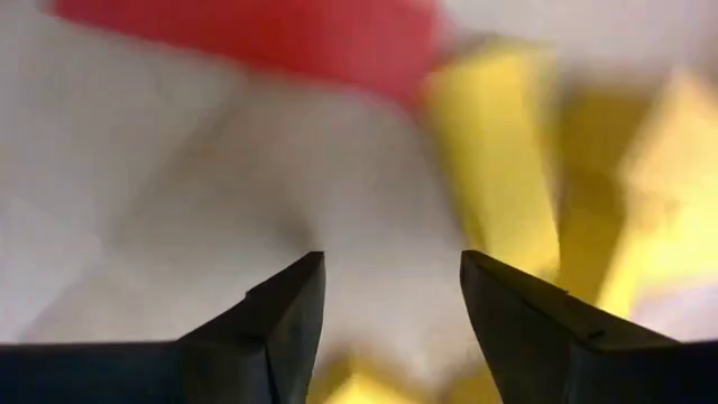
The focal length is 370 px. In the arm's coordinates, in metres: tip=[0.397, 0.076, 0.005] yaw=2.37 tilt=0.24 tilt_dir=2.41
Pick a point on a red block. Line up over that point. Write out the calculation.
Red block: at (258, 40)
Where the gripper would land: (382, 248)
Error right in the image ≈ -0.034 m
Error up in the image ≈ 0.062 m
Image right, in the arm's axes = (cos(yaw), sin(yaw)) = (cos(2.37), sin(2.37)) = (-0.717, 0.697)
Image up, in the arm's axes = (-sin(yaw), cos(yaw)) = (-0.697, -0.717)
Move = error right × image right + error up × image up = -0.034 × (-0.717, 0.697) + 0.062 × (-0.697, -0.717) = (-0.019, -0.068) m
Goal = tip + move = (0.397, 0.076) + (-0.019, -0.068) = (0.378, 0.008) m
Distance to move = √((-0.019)² + (-0.068)²) = 0.071 m
Lined up already (within 0.02 m)? 0.071 ≥ 0.02, so no
